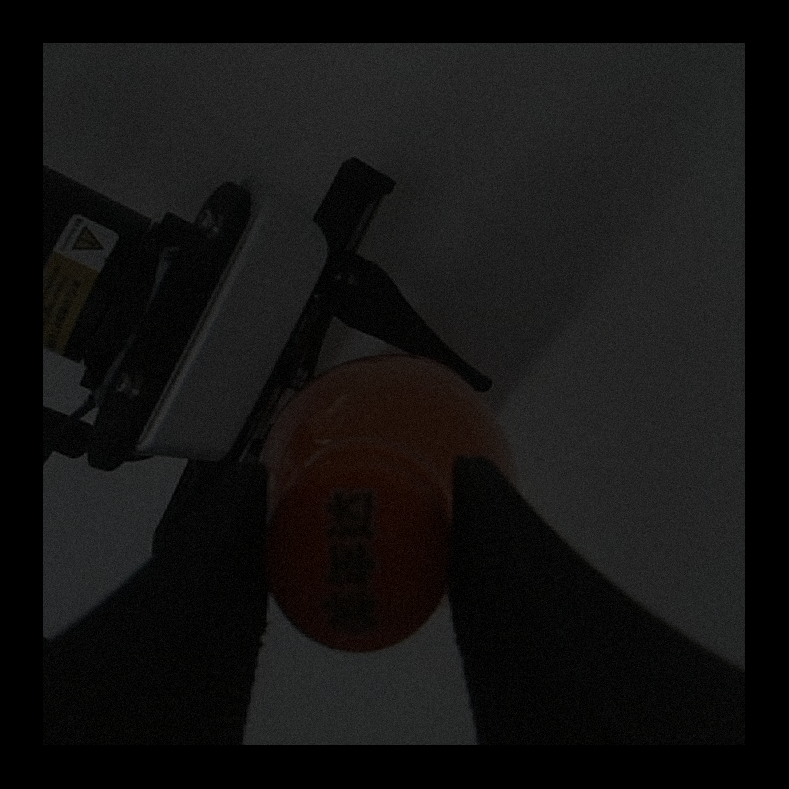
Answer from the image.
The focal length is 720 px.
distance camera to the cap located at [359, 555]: 10.8 centimetres
